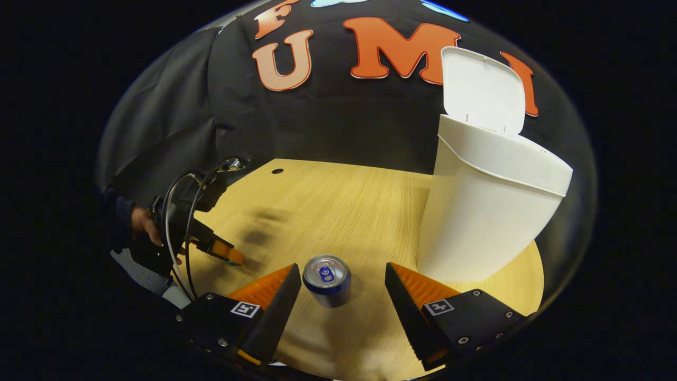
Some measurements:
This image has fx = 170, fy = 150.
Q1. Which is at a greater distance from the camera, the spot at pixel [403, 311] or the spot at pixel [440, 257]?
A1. The spot at pixel [440, 257].

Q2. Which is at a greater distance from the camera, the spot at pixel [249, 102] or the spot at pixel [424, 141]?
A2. The spot at pixel [249, 102].

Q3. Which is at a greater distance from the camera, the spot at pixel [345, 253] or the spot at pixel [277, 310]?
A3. The spot at pixel [345, 253].

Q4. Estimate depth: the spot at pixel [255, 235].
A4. ~0.340 metres.

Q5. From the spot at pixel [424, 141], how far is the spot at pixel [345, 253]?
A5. ~0.464 metres.

